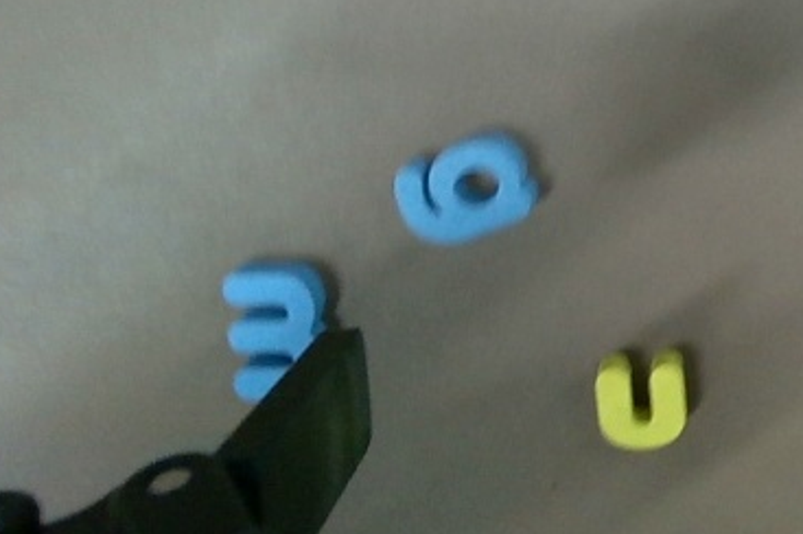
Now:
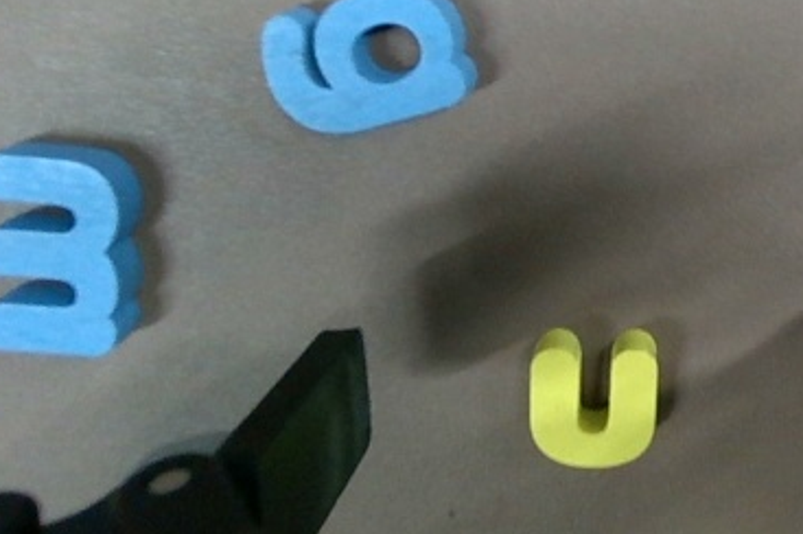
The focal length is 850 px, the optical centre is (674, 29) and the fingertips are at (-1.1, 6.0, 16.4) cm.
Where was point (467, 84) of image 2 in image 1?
[532, 199]
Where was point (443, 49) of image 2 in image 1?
[513, 177]
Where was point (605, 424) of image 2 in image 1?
[650, 417]
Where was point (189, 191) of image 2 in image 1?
[354, 288]
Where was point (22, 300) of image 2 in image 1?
[260, 366]
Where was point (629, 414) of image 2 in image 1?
[666, 408]
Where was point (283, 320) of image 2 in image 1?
[425, 367]
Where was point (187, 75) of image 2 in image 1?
[346, 212]
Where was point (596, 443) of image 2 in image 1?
[645, 431]
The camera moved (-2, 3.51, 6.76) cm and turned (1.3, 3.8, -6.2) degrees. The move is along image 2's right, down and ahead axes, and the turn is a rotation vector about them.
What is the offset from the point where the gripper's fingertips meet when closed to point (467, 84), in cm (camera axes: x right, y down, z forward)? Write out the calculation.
Match in image 1: (532, 199)
Lens distortion: small
Corrected for the turn = (532, 199) rotated by (-1.3, -3.8, 6.2) degrees = (454, 202)
Disparity in y = 202 - 84 = 118 px
Pixels from centre = 202 - 29 = 173 px
Depth = (focal length * move down - pixels from centre * move ahead) / disparity = (850 * 3.51 - 173 * 6.76) / 118 = (2983.5 - 1169.48) / 118 = 1814.02 / 118 = 15.4 cm
Right of the camera = (x - centre x) * depth / focal length = (467 - 674) * 15.4 / 850 = -3.8 cm
Down from the camera = (y - centre y) * depth / focal length = (84 - 29) * 15.4 / 850 = 1.0 cm
Offset = (right, down, depth) - fingertips = (-3.8, 1.0, 15.4) - (-1.1, 6.0, 16.4) = (-2.7, -5.0, -1.0) cm
Between the fingers? no
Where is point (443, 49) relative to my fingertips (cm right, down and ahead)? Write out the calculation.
Match in image 1: (513, 177)
Lens distortion: small
Corrected for the turn = (513, 177) rotated by (-1.3, -3.8, 6.2) degrees = (437, 178)
Disparity in y = 178 - 49 = 129 px
Pixels from centre = 178 - 29 = 149 px
Depth = (focal length * move down - pixels from centre * move ahead) / disparity = (850 * 3.51 - 149 * 6.76) / 129 = (2983.5 - 1007.24) / 129 = 1976.26 / 129 = 15.3 cm
Right of the camera = (x - centre x) * depth / focal length = (443 - 674) * 15.3 / 850 = -4.2 cm
Down from the camera = (y - centre y) * depth / focal length = (49 - 29) * 15.3 / 850 = 0.4 cm
Offset = (right, down, depth) - fingertips = (-4.2, 0.4, 15.3) - (-1.1, 6.0, 16.4) = (-3.1, -5.6, -1.1) cm
Between the fingers? no
